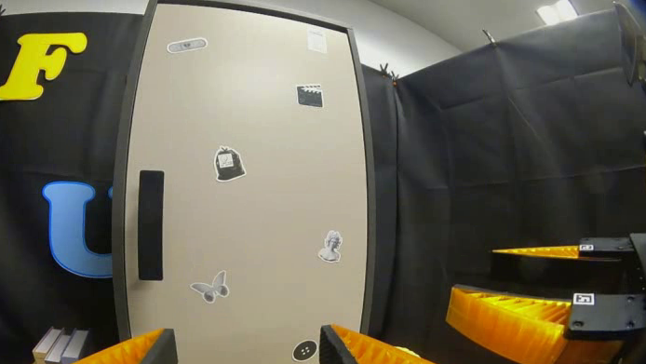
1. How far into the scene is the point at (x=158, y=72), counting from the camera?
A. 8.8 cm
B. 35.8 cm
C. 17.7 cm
B
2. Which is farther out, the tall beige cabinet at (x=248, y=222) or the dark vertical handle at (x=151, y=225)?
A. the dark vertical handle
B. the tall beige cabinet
B
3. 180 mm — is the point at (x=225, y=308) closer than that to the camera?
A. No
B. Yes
A
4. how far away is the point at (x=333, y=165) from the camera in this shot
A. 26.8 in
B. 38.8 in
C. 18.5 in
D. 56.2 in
C
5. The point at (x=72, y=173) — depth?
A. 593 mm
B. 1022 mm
A
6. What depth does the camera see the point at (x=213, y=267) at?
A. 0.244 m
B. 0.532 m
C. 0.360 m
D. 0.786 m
C
